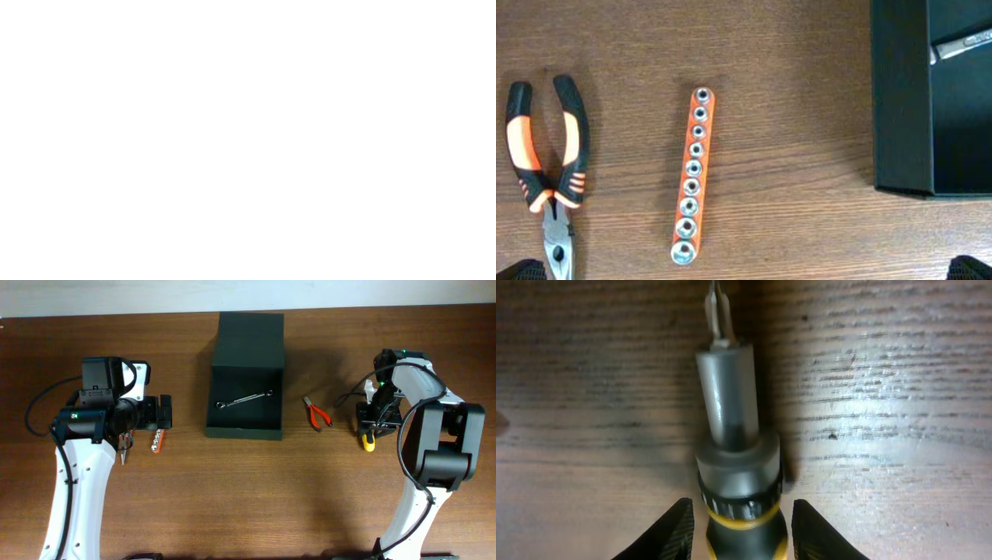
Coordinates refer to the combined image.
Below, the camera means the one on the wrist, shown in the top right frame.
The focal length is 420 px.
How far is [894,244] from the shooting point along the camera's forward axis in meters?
0.305

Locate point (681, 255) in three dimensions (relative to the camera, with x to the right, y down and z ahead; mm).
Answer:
(-41, 76, 278)

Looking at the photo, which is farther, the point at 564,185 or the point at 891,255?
the point at 891,255

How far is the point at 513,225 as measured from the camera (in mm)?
298

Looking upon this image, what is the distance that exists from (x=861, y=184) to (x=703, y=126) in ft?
0.401

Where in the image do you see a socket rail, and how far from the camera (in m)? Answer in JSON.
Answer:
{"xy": [689, 178], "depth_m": 0.285}

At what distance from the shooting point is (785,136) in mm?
307

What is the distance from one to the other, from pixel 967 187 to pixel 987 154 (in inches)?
1.13

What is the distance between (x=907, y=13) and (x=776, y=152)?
0.415ft

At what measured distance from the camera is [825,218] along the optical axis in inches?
11.99

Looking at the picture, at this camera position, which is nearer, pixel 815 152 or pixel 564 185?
pixel 564 185

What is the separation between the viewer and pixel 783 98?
30.9 centimetres

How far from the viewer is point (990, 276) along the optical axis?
0.080 metres

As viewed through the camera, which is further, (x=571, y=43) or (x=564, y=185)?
(x=571, y=43)

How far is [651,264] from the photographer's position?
0.982 ft

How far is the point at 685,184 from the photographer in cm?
28.2

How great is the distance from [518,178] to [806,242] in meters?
0.203

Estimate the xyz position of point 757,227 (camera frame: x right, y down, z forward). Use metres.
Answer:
(0.009, 0.062, 0.303)
